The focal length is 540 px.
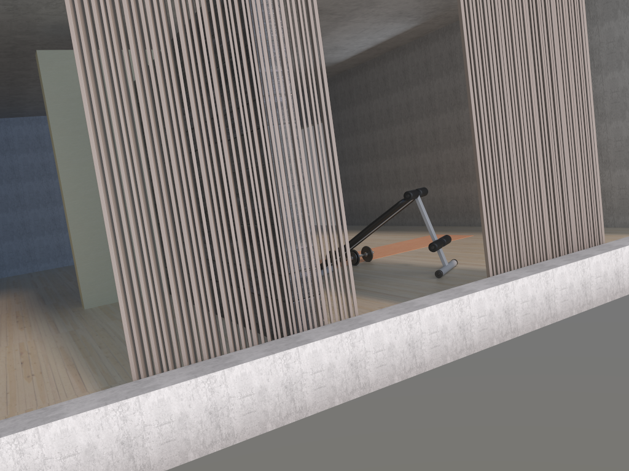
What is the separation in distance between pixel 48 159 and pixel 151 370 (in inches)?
353

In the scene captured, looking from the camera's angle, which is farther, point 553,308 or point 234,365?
point 553,308

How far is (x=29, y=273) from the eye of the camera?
9.75 meters

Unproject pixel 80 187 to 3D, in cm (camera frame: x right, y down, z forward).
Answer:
(-229, -47, 533)

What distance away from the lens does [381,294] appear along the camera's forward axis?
4.24 meters

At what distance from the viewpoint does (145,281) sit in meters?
2.21

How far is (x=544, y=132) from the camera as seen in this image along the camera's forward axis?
11.1 ft

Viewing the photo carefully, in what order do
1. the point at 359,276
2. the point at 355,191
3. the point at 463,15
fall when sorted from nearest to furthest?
the point at 463,15, the point at 359,276, the point at 355,191

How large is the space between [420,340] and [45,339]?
3.12 metres

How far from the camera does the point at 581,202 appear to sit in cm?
355

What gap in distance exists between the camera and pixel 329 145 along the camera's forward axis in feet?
8.55

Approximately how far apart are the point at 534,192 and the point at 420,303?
46.0 inches

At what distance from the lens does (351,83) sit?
951 centimetres

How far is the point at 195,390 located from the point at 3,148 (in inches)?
364

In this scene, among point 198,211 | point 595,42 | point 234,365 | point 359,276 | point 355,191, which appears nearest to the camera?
point 234,365

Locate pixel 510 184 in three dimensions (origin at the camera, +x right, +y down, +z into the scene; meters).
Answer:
(1.16, -0.30, 3.23)

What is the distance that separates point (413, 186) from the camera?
337 inches

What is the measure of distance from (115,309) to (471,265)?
332cm

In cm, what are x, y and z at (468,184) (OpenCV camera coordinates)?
(214, -71, 754)

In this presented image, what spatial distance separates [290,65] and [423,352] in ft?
4.94

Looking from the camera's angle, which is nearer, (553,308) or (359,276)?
(553,308)

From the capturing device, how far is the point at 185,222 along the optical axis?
2.28 m

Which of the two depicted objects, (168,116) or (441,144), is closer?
(168,116)
